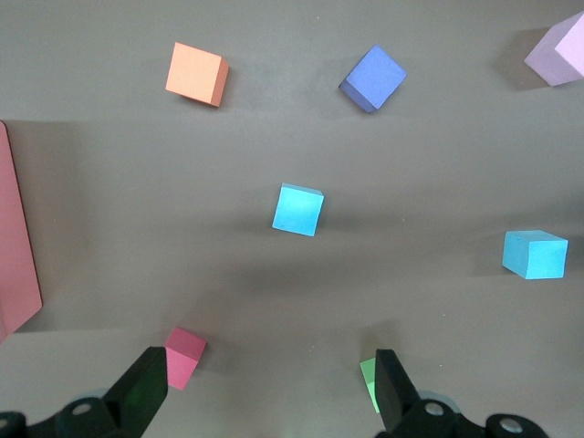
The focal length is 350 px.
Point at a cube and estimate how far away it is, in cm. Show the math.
Position in the image: (557, 58)
Endpoints: (554, 26), (554, 85)
Size in pixels = 85 - 26 = 59 px
Actual size ≈ 7.8 cm
Distance = focal length × actual size / size in pixels = 350 × 7.8 / 59 = 46.3 cm
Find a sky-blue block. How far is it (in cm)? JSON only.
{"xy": [534, 253], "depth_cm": 51.9}
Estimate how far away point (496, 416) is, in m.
0.104
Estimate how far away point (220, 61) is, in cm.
44.6
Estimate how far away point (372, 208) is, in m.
0.558
